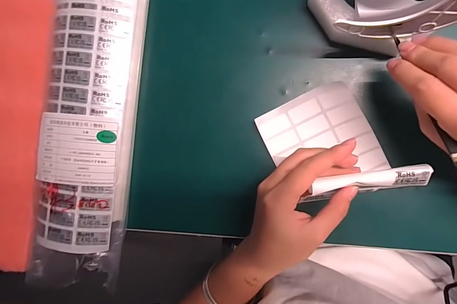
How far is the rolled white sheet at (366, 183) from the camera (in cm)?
23.2
